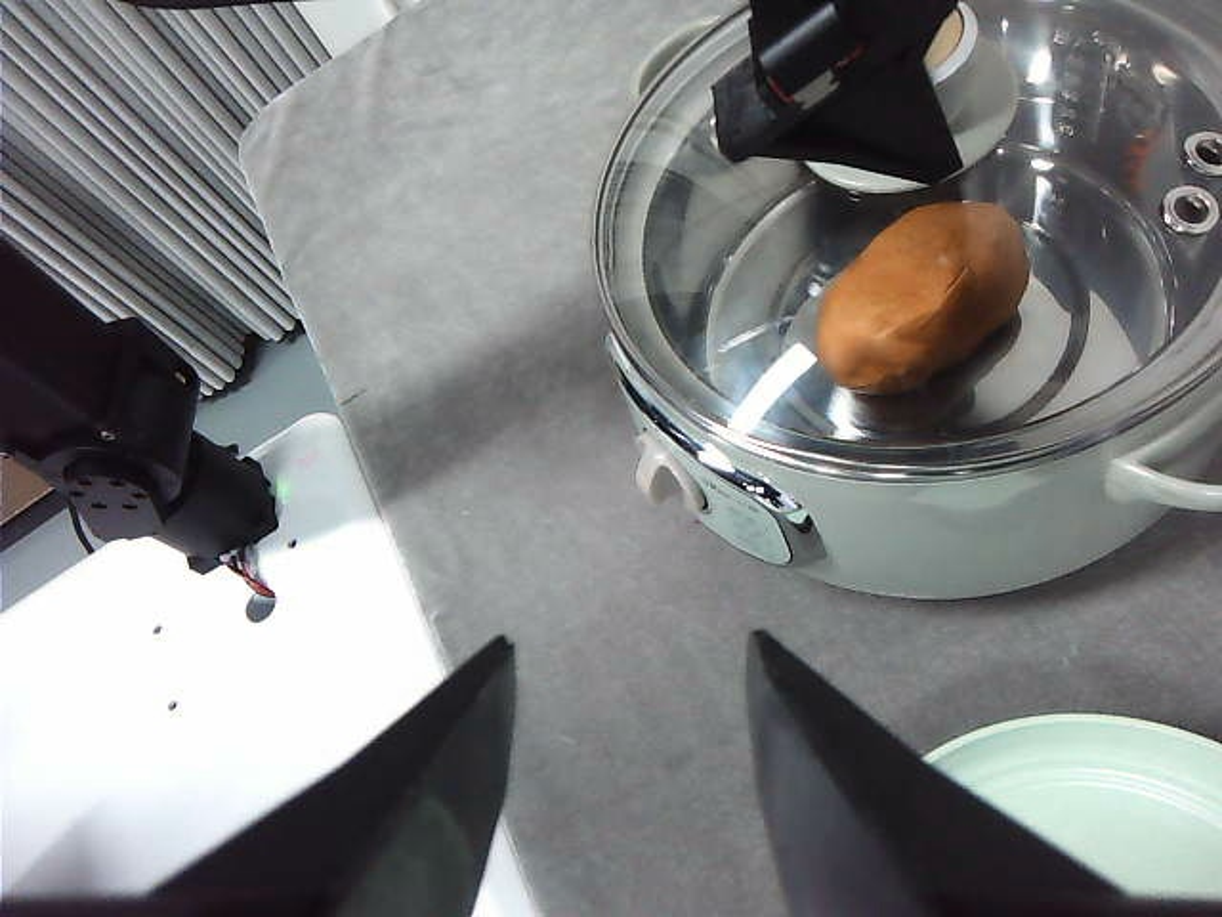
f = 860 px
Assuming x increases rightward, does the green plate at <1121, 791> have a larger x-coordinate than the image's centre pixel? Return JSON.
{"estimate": "yes"}
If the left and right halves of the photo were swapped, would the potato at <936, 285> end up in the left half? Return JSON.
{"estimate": "yes"}
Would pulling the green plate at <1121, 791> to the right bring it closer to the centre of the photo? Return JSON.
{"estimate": "no"}
